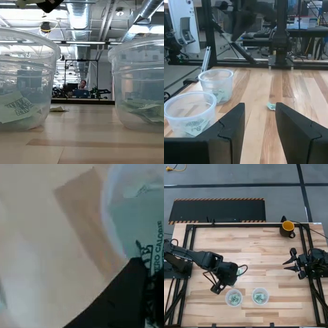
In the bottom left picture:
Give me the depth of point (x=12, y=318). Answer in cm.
The depth of point (x=12, y=318) is 29.4 centimeters.

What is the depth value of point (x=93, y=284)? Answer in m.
Point (x=93, y=284) appears at a camera distance of 0.292 meters.

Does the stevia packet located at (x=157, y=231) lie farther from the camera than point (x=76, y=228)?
no

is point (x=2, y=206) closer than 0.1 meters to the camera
no

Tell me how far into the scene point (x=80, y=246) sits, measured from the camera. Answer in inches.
The distance from the camera to point (x=80, y=246) is 11.5 inches.

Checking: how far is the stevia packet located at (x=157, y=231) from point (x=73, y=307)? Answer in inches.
The distance from the stevia packet located at (x=157, y=231) to point (x=73, y=307) is 8.1 inches.

